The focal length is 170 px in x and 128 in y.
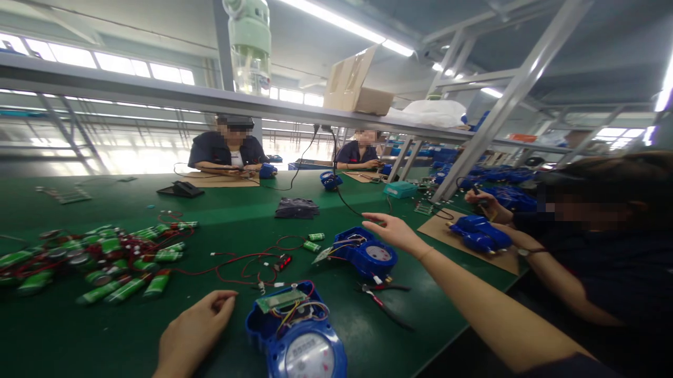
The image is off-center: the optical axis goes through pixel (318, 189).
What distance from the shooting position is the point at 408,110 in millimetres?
622

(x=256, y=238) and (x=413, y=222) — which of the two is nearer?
(x=256, y=238)

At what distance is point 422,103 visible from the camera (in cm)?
62.2

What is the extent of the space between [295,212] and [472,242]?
603 millimetres

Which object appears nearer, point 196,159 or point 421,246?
point 421,246

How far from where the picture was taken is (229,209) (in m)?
0.652

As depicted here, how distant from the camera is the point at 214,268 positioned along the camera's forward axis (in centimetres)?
38.5

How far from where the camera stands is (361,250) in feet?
1.226

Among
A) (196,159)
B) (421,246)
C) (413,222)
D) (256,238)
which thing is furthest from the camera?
(196,159)

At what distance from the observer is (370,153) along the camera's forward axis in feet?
5.496

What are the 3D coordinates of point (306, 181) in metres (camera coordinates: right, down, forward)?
(-0.069, -0.059, 0.963)

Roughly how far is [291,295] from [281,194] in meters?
0.637

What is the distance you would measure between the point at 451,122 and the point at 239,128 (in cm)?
103.8

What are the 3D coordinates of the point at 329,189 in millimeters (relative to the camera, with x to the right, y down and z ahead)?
(61, -2, 955)

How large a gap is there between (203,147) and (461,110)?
1281 mm

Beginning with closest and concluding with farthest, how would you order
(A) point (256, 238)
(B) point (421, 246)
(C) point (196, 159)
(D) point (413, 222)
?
(B) point (421, 246) → (A) point (256, 238) → (D) point (413, 222) → (C) point (196, 159)

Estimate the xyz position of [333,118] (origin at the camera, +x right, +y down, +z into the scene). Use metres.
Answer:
(0.041, -0.255, 0.458)

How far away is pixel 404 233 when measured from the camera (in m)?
0.322

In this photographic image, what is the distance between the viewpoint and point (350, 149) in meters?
1.514

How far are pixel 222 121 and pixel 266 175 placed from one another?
49.7 cm

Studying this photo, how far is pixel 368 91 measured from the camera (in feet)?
1.316

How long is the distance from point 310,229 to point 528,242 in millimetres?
668
